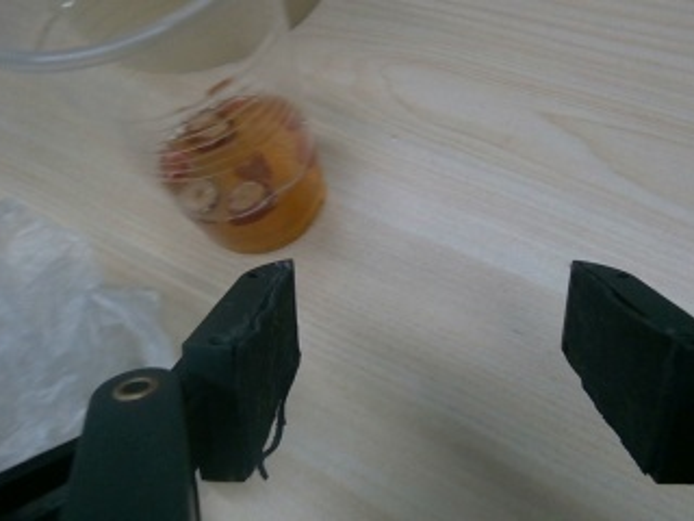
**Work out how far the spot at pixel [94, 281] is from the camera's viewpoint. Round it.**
Around 18cm.

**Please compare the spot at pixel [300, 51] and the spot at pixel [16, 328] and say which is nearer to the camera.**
The spot at pixel [16, 328].

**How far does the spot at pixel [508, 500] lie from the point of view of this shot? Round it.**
Around 12cm.

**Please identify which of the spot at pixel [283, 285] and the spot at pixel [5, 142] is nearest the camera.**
The spot at pixel [283, 285].

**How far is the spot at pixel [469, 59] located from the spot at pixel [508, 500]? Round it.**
Around 17cm.

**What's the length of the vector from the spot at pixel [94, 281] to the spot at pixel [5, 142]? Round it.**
Around 9cm.

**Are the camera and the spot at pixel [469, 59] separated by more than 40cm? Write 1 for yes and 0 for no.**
0

